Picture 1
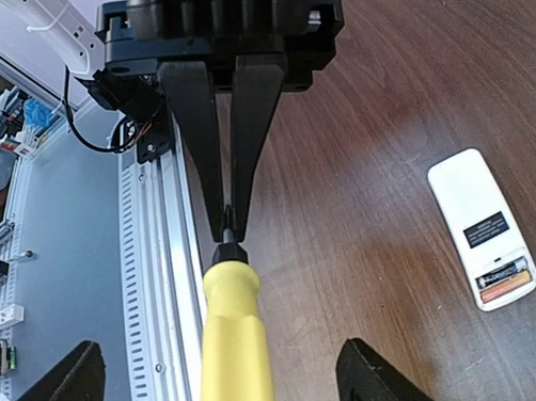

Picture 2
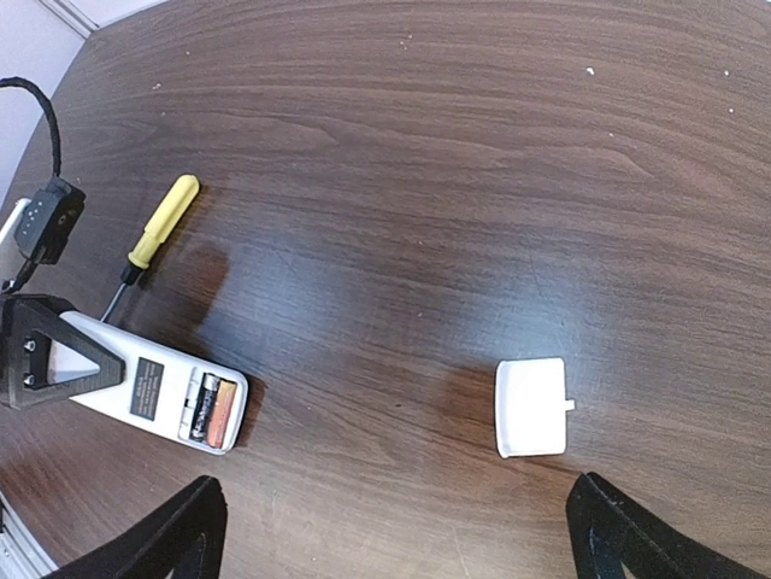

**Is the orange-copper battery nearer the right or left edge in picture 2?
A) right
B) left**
B

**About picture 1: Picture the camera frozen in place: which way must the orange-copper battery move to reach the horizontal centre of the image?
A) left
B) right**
A

